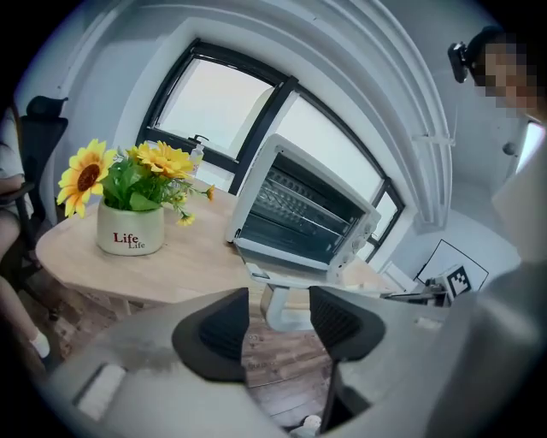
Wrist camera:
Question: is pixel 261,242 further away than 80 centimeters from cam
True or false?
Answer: false

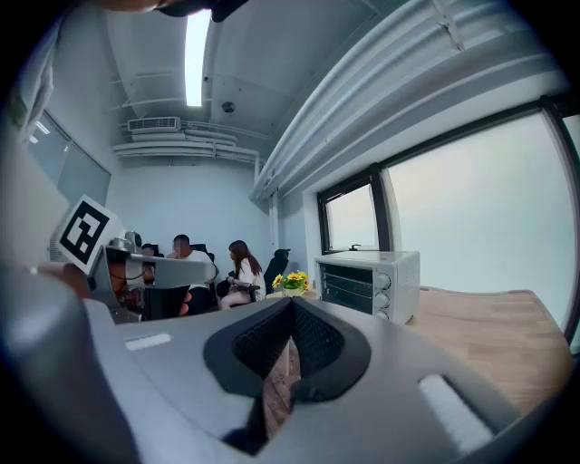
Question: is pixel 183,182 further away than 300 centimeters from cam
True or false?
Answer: false

